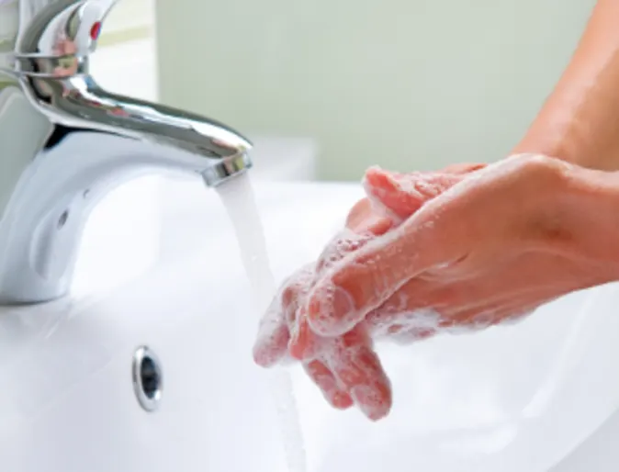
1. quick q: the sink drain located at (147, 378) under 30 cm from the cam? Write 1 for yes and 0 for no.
0
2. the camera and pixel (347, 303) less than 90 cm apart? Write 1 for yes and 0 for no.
1
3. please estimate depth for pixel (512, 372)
Roughly 84.2 cm
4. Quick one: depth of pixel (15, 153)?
Roughly 66.0 cm
